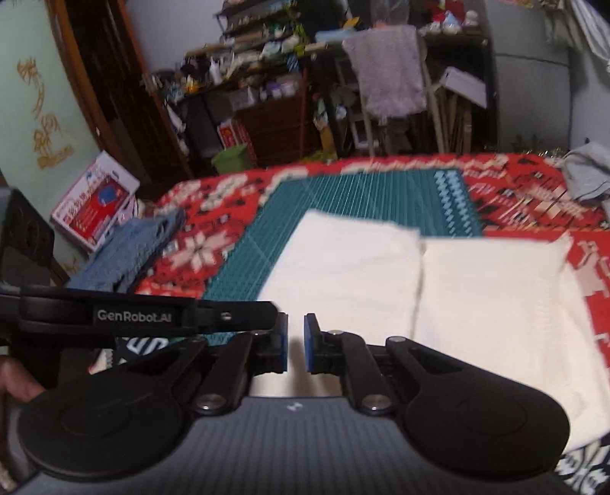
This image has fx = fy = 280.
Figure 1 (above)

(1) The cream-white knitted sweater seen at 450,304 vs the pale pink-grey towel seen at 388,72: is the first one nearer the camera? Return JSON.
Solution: {"result": true}
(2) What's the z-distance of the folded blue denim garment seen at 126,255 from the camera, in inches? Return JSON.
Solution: {"result_in": 15.6}
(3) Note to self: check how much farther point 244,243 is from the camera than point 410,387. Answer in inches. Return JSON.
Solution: {"result_in": 12.2}
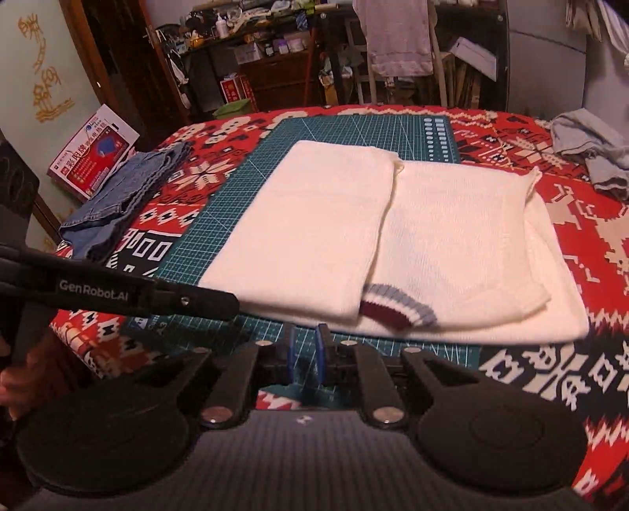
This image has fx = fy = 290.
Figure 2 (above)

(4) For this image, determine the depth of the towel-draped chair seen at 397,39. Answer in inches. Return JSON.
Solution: {"result_in": 34.2}
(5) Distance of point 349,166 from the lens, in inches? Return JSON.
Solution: {"result_in": 11.2}
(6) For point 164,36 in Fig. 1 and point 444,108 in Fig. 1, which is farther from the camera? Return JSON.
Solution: {"result": "point 164,36 in Fig. 1"}
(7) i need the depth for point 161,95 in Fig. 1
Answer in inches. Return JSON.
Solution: {"result_in": 66.2}
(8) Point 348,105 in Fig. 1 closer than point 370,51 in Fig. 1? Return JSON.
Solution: {"result": false}
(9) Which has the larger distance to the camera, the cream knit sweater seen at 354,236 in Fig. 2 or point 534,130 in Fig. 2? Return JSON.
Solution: {"result": "point 534,130 in Fig. 2"}
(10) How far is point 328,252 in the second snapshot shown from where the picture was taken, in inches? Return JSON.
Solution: {"result_in": 8.6}
